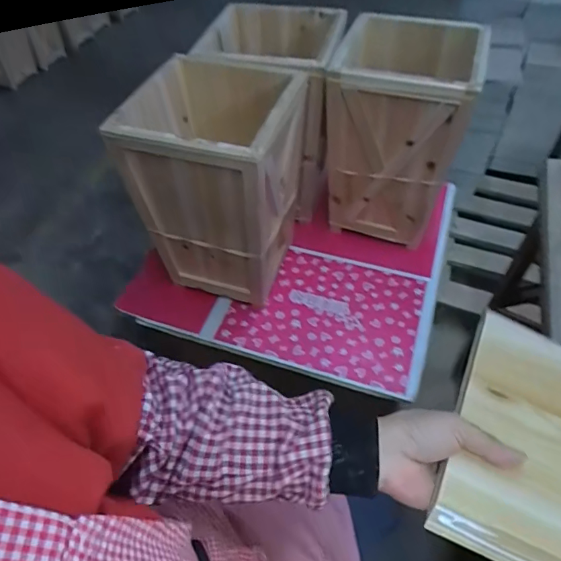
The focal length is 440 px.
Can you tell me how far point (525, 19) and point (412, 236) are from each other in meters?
0.966

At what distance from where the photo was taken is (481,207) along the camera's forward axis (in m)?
1.589

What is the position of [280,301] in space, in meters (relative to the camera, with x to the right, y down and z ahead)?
(0.000, 0.044, 0.905)

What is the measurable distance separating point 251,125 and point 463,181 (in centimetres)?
95.6

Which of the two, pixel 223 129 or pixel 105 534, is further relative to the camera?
pixel 223 129

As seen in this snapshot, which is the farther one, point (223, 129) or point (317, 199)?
point (317, 199)

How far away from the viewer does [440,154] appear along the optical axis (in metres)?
0.795

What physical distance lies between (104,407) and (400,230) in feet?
2.729

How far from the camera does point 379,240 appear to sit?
1001 mm

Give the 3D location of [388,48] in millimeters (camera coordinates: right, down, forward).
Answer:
(209, -449, 864)

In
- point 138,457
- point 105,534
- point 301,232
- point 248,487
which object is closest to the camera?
point 105,534

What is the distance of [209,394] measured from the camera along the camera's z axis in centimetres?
35.0

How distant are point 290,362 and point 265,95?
47.7 cm

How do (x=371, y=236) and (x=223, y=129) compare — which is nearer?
(x=223, y=129)

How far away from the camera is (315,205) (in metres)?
1.028

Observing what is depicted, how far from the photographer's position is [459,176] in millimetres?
1506

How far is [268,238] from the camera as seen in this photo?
2.460 feet

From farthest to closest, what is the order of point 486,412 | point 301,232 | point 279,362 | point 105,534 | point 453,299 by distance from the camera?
1. point 453,299
2. point 301,232
3. point 279,362
4. point 486,412
5. point 105,534

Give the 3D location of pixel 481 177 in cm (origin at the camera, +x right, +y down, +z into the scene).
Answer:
(69.4, -35.7, 153.7)

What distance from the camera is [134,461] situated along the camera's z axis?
12.43 inches

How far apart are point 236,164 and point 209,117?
227 mm

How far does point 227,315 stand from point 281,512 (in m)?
0.458

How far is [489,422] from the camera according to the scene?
1.300ft
